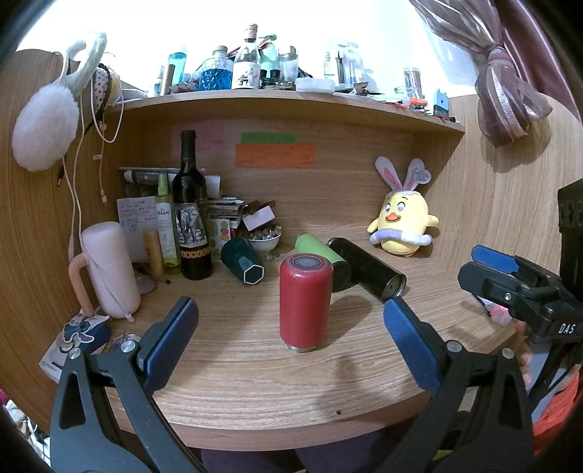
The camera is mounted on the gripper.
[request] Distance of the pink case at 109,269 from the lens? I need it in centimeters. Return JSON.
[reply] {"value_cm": 24.7}
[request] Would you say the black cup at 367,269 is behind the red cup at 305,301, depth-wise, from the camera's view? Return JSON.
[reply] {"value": true}
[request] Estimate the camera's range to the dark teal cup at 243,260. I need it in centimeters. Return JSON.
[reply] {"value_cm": 41.5}
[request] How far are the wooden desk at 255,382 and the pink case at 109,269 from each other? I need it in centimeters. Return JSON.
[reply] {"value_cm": 26.0}
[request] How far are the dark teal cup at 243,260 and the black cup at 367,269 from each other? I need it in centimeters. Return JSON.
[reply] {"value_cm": 23.2}
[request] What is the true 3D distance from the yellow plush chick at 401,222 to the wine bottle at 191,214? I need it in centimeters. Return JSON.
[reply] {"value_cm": 48.0}
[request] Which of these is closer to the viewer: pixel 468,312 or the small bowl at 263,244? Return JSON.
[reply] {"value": "pixel 468,312"}
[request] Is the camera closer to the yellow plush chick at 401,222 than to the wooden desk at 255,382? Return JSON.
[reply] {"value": false}
